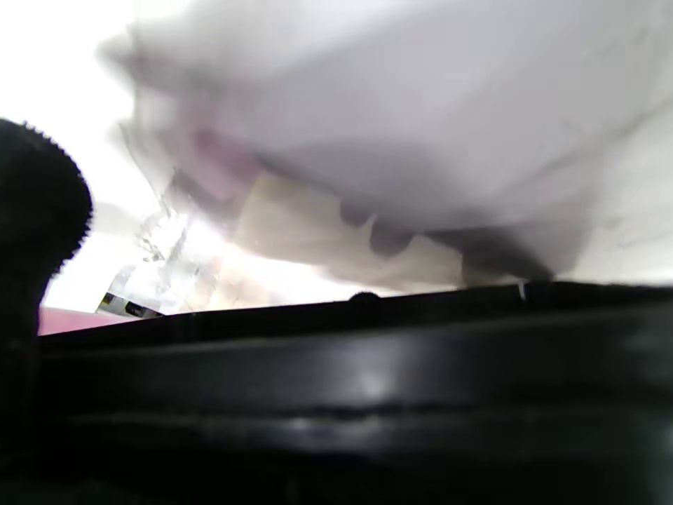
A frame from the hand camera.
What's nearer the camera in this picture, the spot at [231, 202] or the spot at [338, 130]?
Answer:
spot at [338, 130]
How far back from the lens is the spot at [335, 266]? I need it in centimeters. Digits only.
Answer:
17.5
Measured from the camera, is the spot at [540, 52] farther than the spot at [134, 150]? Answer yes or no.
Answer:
No.
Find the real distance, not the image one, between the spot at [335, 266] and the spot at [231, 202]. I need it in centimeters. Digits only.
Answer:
5.4
